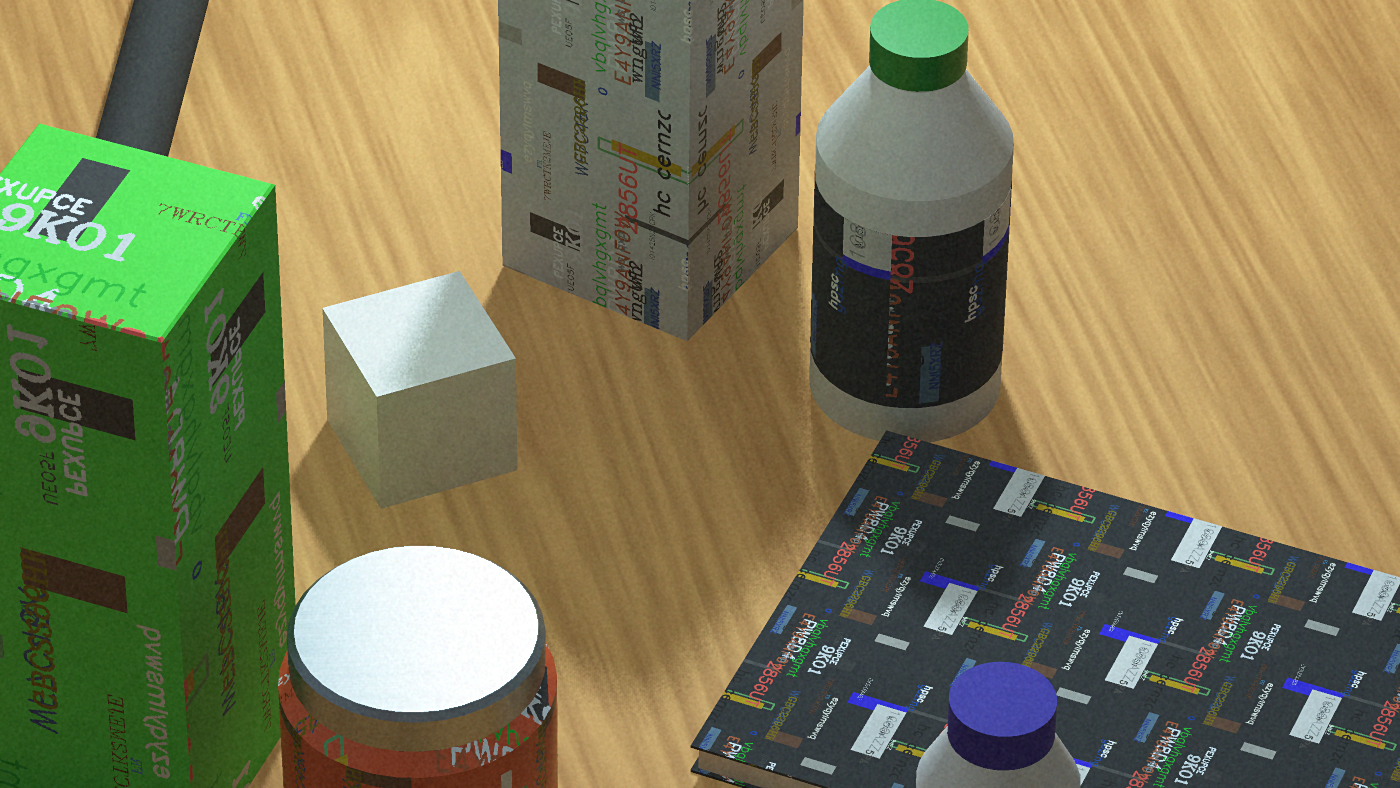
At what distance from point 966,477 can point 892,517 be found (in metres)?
0.030

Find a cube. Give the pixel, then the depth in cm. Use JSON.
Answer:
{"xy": [420, 389], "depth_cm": 184.0}

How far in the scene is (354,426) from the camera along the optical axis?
186.8cm

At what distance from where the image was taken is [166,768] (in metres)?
1.721

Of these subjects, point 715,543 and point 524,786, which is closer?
point 524,786

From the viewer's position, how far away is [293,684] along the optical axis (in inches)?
65.07

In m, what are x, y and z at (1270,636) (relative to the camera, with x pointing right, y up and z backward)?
(0.172, -0.073, -1.808)

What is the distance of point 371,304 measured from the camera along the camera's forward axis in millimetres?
1868

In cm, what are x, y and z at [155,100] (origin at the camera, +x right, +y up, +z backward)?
(-18.0, 9.7, -198.1)

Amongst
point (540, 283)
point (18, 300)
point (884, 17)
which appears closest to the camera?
point (18, 300)

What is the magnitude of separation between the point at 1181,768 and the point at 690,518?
0.620ft

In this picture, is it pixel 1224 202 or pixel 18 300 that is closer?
pixel 18 300

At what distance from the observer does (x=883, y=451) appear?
1.870 meters

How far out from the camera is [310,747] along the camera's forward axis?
1.648 meters

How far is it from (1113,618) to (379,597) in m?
0.261

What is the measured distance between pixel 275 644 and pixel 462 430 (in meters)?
0.127

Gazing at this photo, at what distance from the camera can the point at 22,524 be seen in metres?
1.679

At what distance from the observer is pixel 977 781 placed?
1.655 m
